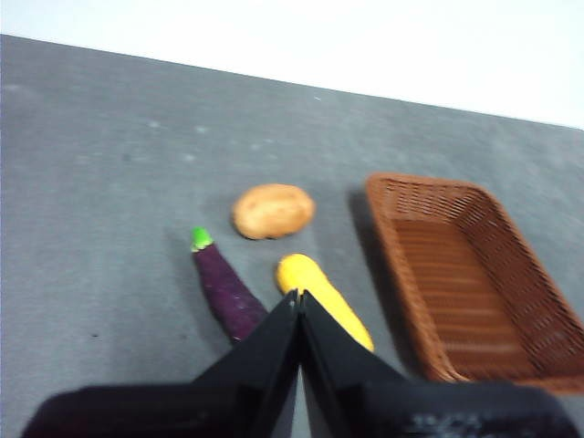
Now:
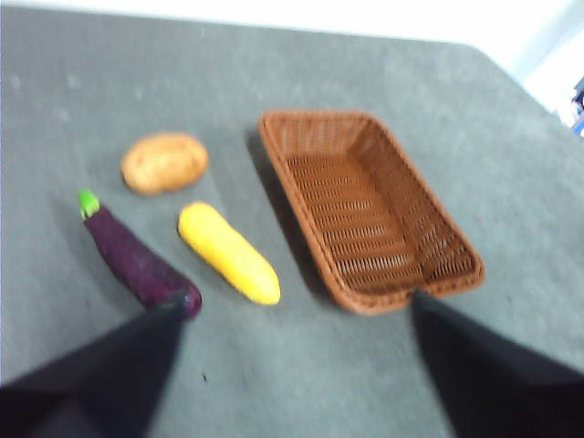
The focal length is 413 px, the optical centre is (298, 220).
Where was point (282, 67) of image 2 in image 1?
[388, 134]
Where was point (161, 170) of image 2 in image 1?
[269, 216]
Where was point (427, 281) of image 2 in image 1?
[539, 375]
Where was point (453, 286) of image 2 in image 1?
[575, 386]
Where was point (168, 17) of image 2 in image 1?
[287, 83]
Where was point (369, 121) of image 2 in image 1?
[477, 193]
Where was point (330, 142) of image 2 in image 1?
[434, 210]
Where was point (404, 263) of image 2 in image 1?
[511, 349]
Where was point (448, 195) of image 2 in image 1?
[562, 283]
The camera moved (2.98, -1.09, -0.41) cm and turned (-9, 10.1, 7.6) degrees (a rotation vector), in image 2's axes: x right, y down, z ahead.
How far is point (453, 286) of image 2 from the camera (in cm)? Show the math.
Match in image 1: (575, 386)
Lens distortion: small
With the camera's turn undone = (575, 386) rotated by (9, -10.1, -7.6) degrees = (484, 275)
Parallax in x = 484 − 453 = 31 px
Pixels from centre = 484 − 298 = 186 px
Depth = (focal length × move right − pixels from centre × move ahead) / parallax = (413 × 2.98 − 186 × (-0.41)) / 31 = (1230.74 − (-76.26)) / 31 = 1307 / 31 = 42.2 cm
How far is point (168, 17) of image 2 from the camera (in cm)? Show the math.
Match in image 1: (287, 83)
Lens distortion: small
With the camera's turn undone = (287, 83) rotated by (9, -10.1, -7.6) degrees = (185, 10)
Parallax in x = 185 − 168 = 17 px
Pixels from centre = 185 − 298 = -113 px
Depth = (focal length × move right − pixels from centre × move ahead) / parallax = (413 × 2.98 − (-113) × (-0.41)) / 17 = (1230.74 − 46.33) / 17 = 1184.41 / 17 = 69.7 cm
